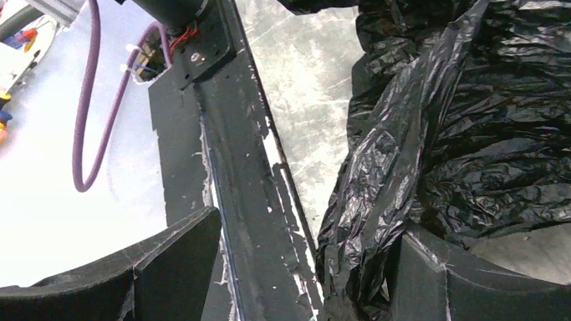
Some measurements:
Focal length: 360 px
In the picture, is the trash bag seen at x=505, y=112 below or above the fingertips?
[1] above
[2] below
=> 1
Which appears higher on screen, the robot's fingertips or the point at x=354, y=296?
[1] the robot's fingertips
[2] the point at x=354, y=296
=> 1
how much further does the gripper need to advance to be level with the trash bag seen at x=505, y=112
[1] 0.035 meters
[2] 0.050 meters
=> 2
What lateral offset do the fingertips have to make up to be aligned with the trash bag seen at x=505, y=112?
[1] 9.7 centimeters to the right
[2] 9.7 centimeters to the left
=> 1
